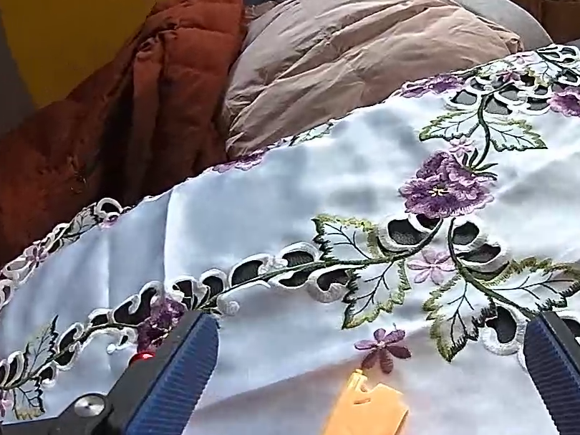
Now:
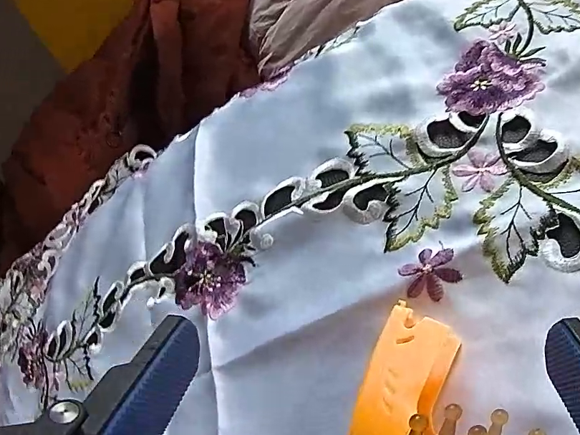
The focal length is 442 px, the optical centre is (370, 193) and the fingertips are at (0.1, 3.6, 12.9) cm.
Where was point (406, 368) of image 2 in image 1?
[361, 426]
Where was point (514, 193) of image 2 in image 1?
[460, 287]
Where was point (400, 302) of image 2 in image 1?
[357, 371]
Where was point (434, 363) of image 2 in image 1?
[384, 424]
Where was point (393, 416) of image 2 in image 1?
out of view
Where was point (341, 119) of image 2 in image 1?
[308, 207]
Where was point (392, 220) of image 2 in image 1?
[350, 301]
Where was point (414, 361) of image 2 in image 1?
[368, 421]
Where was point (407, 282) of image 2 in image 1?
[362, 356]
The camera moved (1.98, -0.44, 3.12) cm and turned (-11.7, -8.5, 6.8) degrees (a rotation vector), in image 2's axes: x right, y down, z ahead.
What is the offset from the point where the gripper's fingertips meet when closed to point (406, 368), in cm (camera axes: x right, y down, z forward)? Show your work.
In image 1: (361, 426)
Lens distortion: too large to triangulate
Depth ≈ 16.2 cm
Right of the camera ≈ 1.4 cm
Down from the camera ≈ 6.8 cm
From the fingertips = (right, down, depth) - fingertips = (1.4, 6.8, 16.2) - (0.1, 3.6, 12.9) = (1.3, 3.2, 3.3) cm
Is that point where the fingertips would close? no
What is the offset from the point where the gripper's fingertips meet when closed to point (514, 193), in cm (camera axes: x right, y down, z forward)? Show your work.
In image 1: (460, 287)
Lens distortion: too large to triangulate
Depth ≈ 20.7 cm
Right of the camera ≈ 7.0 cm
Down from the camera ≈ 0.0 cm
From the fingertips = (right, down, depth) - fingertips = (7.0, 0.0, 20.7) - (0.1, 3.6, 12.9) = (6.9, -3.6, 7.8) cm
Is that point where the fingertips would close? no
